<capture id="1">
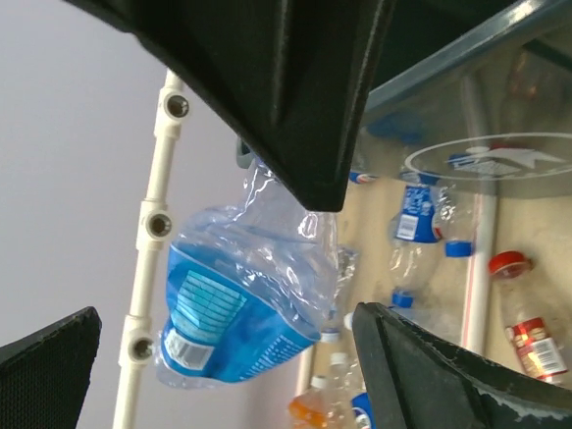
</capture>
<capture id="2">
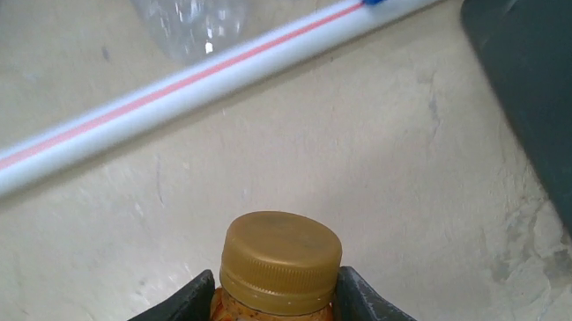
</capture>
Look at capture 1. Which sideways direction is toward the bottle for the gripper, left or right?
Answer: Right
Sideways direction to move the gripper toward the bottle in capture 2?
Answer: Left
